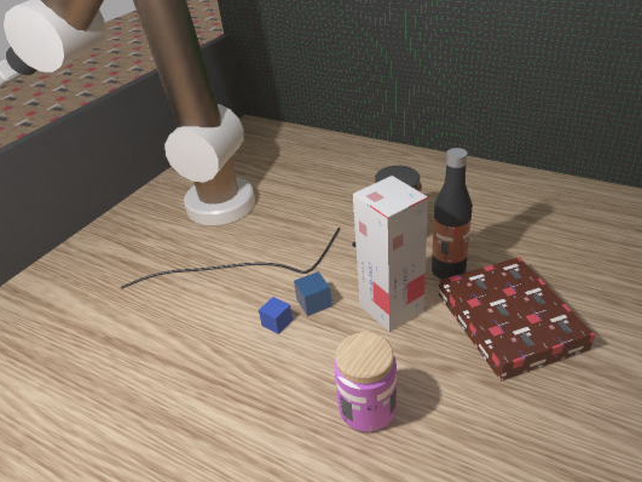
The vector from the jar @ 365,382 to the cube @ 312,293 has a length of 243mm.
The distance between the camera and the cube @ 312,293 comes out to 872mm.
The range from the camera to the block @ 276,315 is 853mm.
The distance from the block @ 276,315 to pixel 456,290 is 287mm.
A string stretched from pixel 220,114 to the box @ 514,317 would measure 656mm.
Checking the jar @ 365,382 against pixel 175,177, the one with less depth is the jar @ 365,382.
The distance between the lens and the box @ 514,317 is 805mm.
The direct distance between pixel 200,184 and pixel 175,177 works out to 217mm.
